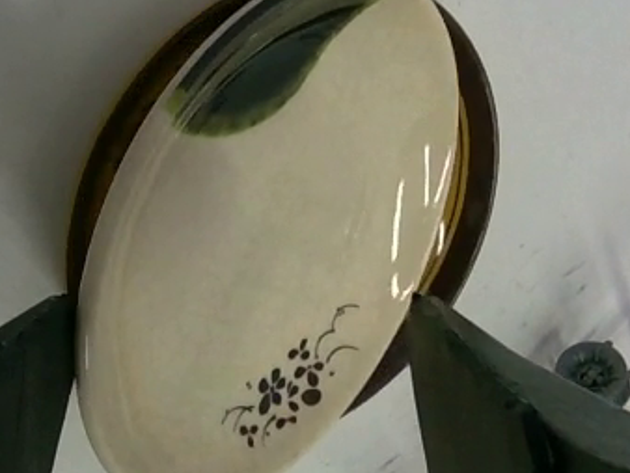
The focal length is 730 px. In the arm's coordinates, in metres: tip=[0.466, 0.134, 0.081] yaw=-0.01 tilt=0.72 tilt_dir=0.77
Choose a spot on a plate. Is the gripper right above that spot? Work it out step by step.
Plate: pixel (271, 226)
Going straight down, the gripper lands at: (153, 269)
Error right in the image ~ 0.037 m
Error up in the image ~ 0.003 m
Image right, in the arm's axes = (cos(yaw), sin(yaw)) = (cos(-0.01), sin(-0.01)) = (1.000, -0.010)
Image up, in the arm's axes = (-sin(yaw), cos(yaw)) = (0.010, 1.000)
Move = error right * image right + error up * image up = 0.037 * (1.000, -0.010) + 0.003 * (0.010, 1.000) = (0.037, 0.003) m
Goal = tip + move = (0.466, 0.134) + (0.037, 0.003) = (0.503, 0.137) m
Length of the move = sqrt(0.037**2 + 0.003**2) = 0.037 m
Lined up (within 0.02 m)? 0.037 >= 0.02, so no
